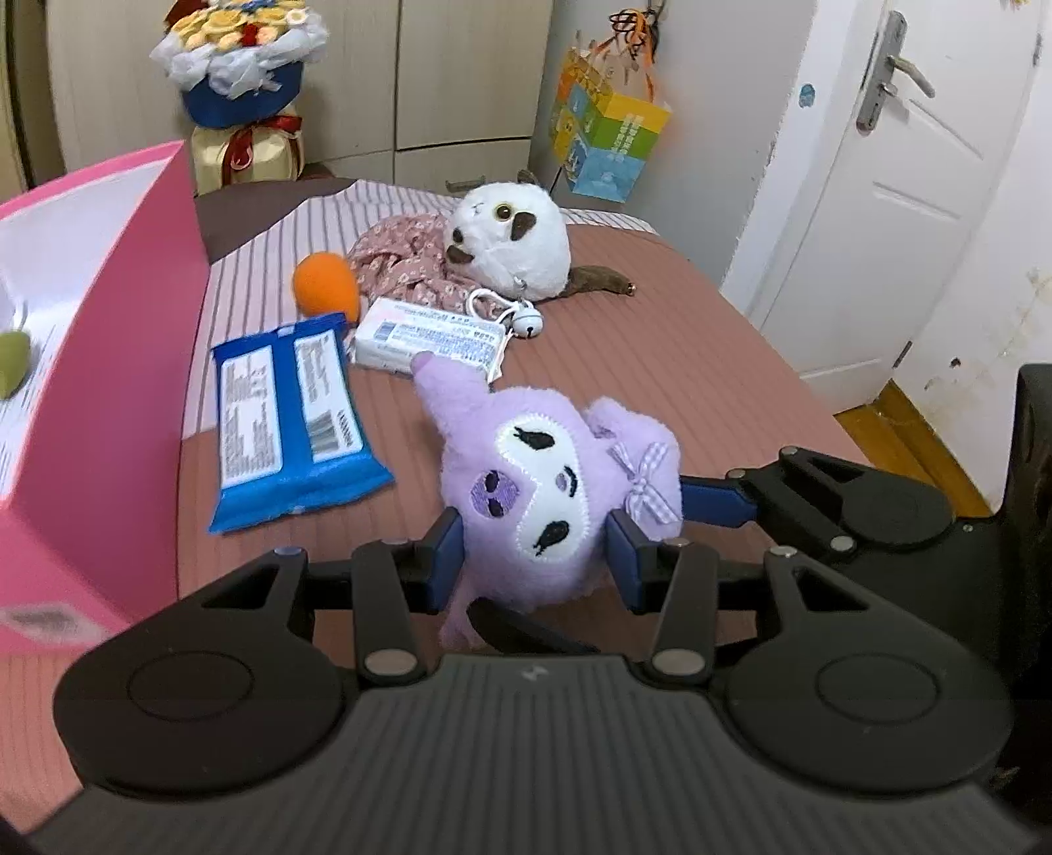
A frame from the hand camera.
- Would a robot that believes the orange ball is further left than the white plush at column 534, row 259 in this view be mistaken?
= no
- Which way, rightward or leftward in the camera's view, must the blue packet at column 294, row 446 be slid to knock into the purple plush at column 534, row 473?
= rightward
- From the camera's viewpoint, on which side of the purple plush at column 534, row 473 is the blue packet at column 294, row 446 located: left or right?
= left
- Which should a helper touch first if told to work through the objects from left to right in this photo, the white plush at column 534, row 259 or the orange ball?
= the orange ball
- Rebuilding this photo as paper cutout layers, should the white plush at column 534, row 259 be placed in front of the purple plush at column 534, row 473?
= no
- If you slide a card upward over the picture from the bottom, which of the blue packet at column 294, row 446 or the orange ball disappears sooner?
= the blue packet
